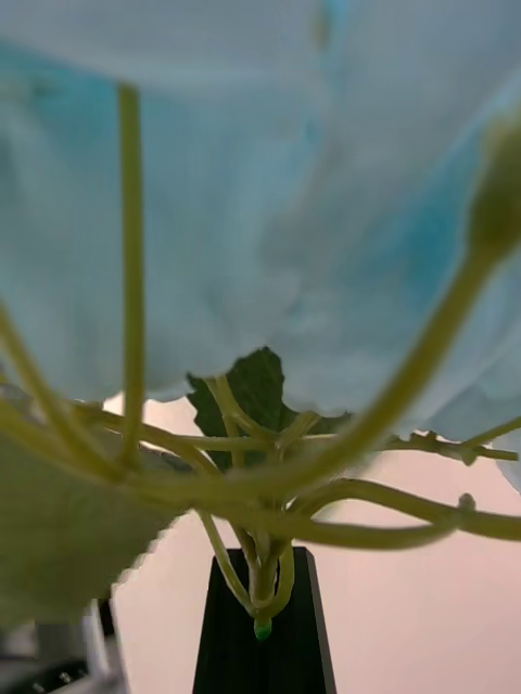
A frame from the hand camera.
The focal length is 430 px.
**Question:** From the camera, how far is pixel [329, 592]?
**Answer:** 30.2 cm

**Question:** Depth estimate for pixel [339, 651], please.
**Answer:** 28.5 cm

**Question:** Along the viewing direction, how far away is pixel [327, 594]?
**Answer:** 30.2 cm

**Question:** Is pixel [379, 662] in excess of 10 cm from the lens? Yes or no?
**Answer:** yes

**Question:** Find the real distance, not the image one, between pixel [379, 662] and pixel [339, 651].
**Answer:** 2.7 cm

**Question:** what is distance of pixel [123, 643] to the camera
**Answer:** 39.2 cm

